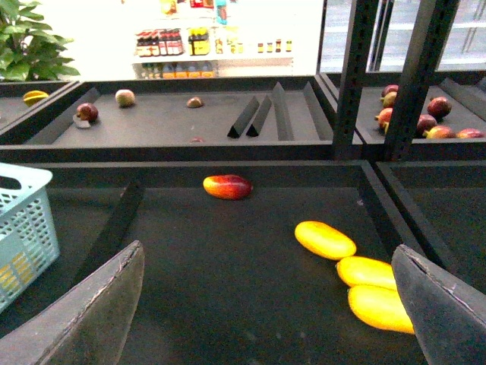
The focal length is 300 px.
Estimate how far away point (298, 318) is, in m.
0.51
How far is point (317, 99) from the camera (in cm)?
126.8
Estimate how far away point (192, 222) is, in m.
0.73
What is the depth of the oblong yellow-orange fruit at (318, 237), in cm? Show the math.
Physical size ≈ 12.4 cm
Edge pixels: (296, 226), (351, 254)
Size in the image = √((351 - 296)² + (254 - 226)²) = 62 px
Distance from the camera = focal length × physical size / size in the image = 300 × 12.4 / 62 = 60.0 cm
